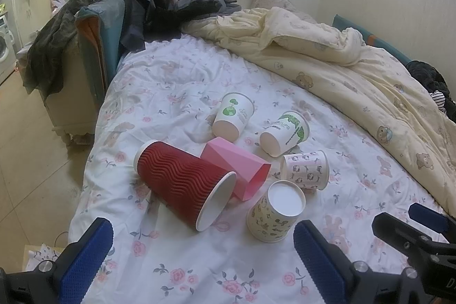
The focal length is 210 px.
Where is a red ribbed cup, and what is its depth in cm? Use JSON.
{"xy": [184, 180], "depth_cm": 24.7}
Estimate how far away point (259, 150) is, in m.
0.395
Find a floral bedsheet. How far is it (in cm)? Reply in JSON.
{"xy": [175, 297], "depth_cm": 20.1}
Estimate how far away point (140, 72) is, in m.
0.523
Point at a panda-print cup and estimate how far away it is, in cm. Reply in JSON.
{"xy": [308, 170], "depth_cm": 30.3}
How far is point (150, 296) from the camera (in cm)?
19.6
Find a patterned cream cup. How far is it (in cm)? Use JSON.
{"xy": [271, 217], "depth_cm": 24.4}
